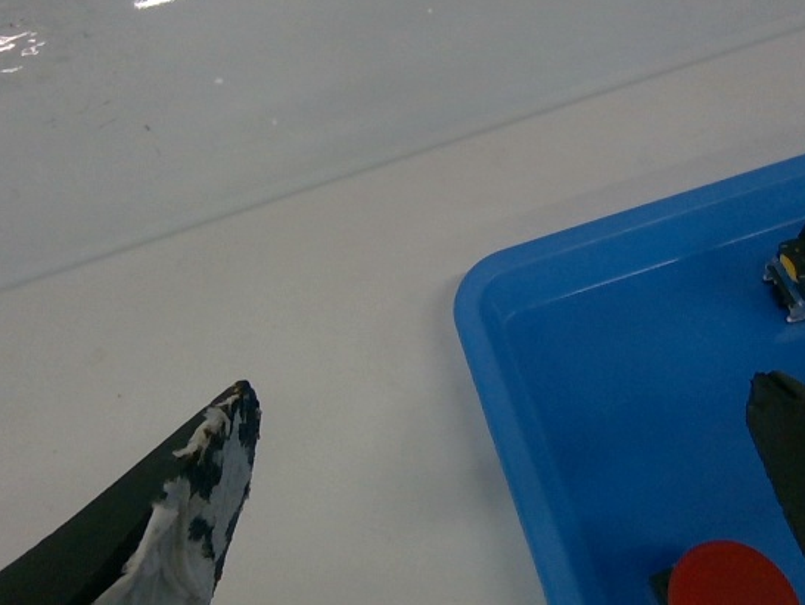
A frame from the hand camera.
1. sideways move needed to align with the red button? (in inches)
3.0 inches to the right
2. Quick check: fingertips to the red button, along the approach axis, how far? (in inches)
About 1.4 inches
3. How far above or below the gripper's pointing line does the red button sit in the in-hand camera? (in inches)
4.2 inches down
